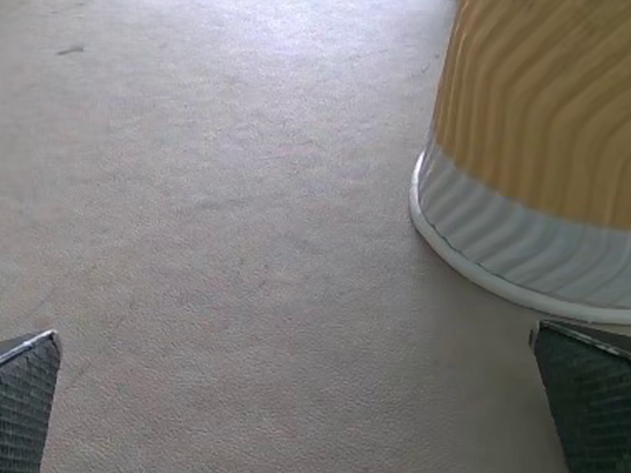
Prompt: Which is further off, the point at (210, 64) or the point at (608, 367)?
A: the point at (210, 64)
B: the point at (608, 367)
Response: A

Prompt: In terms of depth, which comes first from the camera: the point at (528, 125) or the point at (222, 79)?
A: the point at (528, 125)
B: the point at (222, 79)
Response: A

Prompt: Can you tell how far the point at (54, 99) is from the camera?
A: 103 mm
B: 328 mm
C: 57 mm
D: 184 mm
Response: D

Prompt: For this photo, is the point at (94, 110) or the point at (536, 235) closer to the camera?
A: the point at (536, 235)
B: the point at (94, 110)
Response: A

